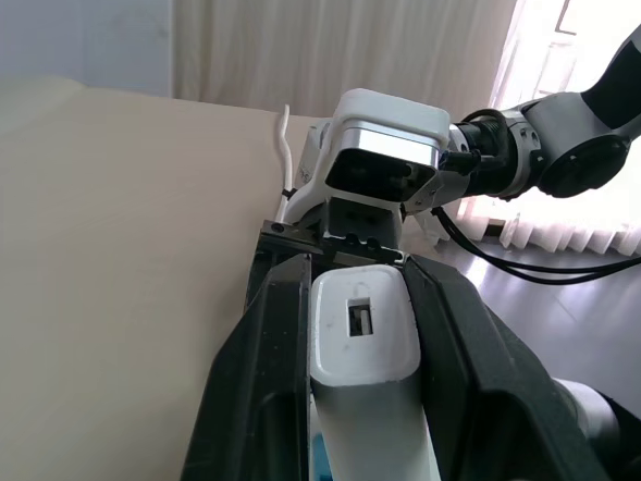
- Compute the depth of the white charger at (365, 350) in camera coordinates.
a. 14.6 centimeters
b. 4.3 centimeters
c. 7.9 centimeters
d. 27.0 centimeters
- c
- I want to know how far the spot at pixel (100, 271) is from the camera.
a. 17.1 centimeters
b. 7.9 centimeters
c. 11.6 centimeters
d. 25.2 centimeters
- d
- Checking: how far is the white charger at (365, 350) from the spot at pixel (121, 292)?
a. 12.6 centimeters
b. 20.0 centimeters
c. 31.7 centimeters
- b
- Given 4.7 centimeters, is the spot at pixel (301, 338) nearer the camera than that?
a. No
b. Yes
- a
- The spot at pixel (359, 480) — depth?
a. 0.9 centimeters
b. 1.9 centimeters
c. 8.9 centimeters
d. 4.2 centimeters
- c
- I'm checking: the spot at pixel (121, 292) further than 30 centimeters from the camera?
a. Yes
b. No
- b
